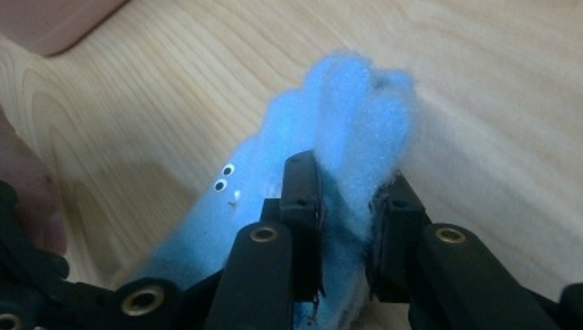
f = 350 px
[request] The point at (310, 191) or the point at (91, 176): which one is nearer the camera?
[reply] point at (310, 191)
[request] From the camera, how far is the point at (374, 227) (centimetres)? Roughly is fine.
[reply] 8
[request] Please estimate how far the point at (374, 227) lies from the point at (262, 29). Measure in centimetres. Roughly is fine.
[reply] 14
